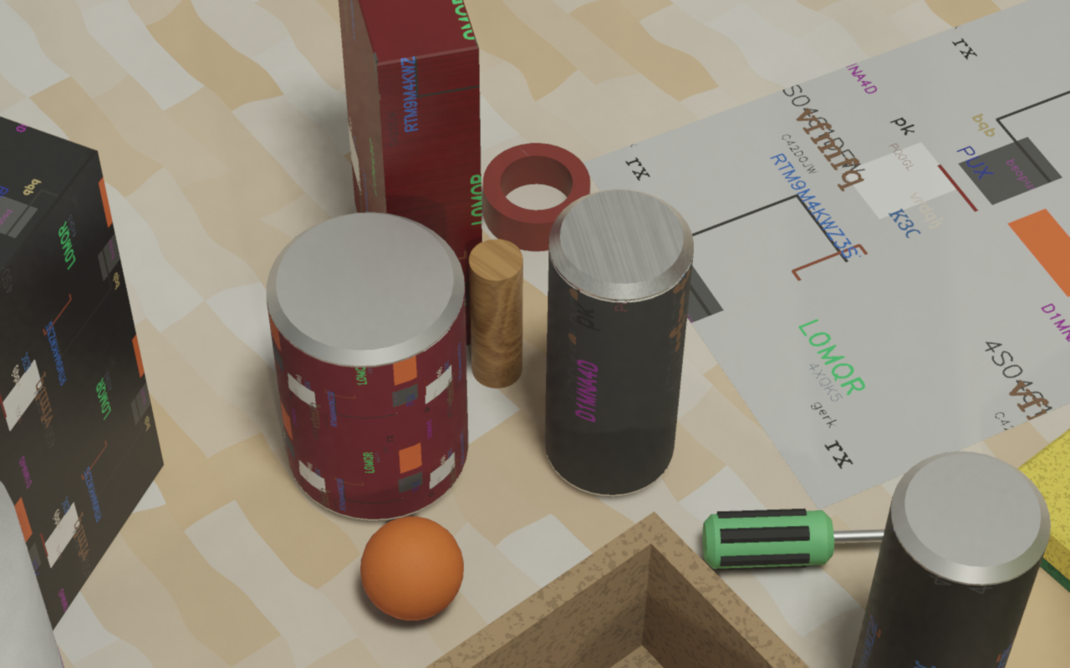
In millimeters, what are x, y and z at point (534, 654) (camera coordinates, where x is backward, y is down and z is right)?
(-809, 114, 0)

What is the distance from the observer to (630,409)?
2.838 feet

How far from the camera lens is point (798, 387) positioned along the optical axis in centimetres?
95.0

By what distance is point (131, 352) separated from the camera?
0.856 metres

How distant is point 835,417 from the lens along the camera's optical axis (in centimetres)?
94.0

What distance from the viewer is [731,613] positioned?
79.5cm

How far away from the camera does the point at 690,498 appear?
915mm

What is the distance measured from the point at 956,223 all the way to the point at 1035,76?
0.103 metres

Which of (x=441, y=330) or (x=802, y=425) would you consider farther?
(x=802, y=425)

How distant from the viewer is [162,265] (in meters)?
0.988

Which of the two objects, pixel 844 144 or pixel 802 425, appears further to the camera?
pixel 844 144

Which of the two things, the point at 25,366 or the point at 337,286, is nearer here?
the point at 25,366

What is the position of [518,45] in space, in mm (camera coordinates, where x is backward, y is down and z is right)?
(-1074, -137, -8)

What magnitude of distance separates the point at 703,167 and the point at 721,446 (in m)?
0.155

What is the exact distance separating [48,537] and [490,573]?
0.565 ft

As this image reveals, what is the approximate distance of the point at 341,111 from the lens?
104.6 cm

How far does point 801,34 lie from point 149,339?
1.134 feet
